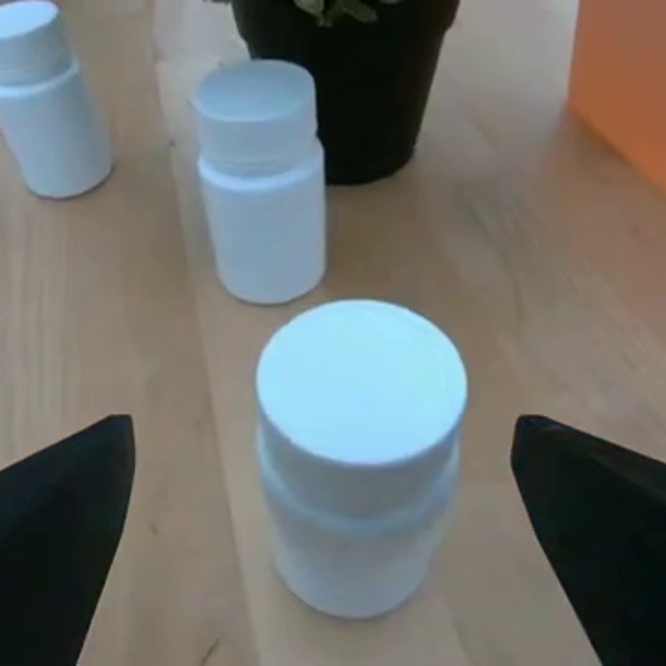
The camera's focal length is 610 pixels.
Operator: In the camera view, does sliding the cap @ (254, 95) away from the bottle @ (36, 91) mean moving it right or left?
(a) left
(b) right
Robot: b
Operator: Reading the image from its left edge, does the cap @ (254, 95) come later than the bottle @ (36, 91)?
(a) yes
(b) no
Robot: a
